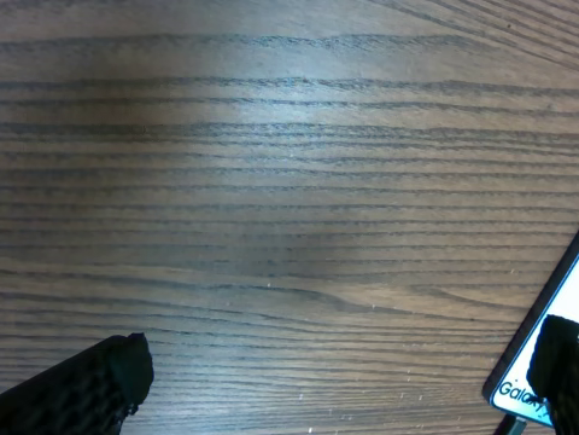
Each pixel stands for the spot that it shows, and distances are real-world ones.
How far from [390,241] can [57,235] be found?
0.139m

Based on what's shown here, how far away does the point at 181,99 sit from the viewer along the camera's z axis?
6.00 inches

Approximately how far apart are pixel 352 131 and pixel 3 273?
0.147 meters

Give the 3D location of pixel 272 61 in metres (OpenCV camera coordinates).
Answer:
(-0.006, -0.061, 0.155)

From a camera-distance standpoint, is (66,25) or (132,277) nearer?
(66,25)

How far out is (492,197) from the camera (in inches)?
7.54

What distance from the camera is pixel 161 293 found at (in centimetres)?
17.0

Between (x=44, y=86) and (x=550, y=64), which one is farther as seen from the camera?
(x=550, y=64)

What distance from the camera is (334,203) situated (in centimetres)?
17.5

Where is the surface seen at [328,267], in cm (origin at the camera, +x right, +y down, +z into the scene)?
(1.9, 2.3, 18.3)

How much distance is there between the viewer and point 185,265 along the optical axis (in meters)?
0.169

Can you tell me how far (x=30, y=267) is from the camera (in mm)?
157

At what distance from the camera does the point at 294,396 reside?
197 millimetres

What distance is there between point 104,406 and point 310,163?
0.374 ft

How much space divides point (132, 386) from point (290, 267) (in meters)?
0.093

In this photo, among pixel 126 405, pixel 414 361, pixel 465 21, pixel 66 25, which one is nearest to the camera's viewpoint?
pixel 126 405

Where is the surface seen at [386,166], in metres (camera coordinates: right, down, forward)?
(0.044, -0.023, 0.175)

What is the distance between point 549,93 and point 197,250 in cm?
18.5

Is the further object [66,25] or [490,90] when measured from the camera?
[490,90]

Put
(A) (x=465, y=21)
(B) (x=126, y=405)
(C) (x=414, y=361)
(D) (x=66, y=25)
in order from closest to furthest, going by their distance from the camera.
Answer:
(B) (x=126, y=405) < (D) (x=66, y=25) < (A) (x=465, y=21) < (C) (x=414, y=361)

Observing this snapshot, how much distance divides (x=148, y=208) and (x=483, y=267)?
0.167 meters

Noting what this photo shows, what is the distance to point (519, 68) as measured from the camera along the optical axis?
0.578ft

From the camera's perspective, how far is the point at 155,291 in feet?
0.555
